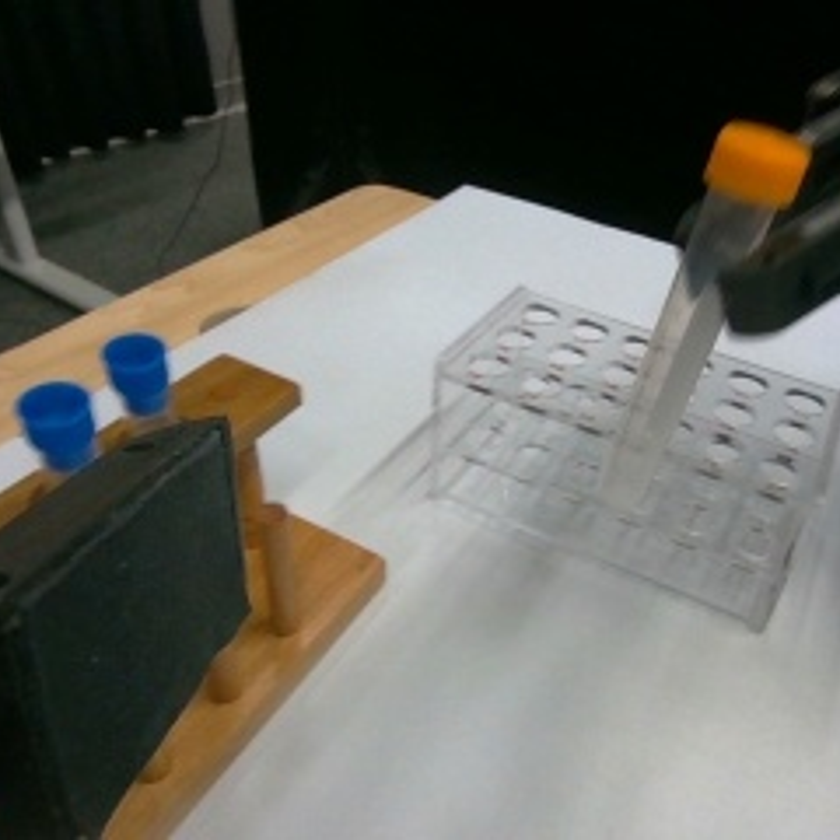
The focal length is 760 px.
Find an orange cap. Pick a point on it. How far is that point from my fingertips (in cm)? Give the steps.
Where the fingertips would meet: at (601, 464), depth: about 11.2 cm
Orange cap: at (761, 155), depth: about 16.5 cm
Ahead = object depth - fingertip depth = 16.5 - 11.2 = 5.3 cm
Right of the fingertips: about 4.0 cm
Down from the fingertips: about -6.4 cm
Total distance = sqrt(ahead^2 + right^2 + down^2) = sqrt(5.3^2 + 4.0^2 + (-6.4)^2) = 9.2 cm
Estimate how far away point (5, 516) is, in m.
0.200
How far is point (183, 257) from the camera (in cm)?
172.0
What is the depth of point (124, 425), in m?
0.228
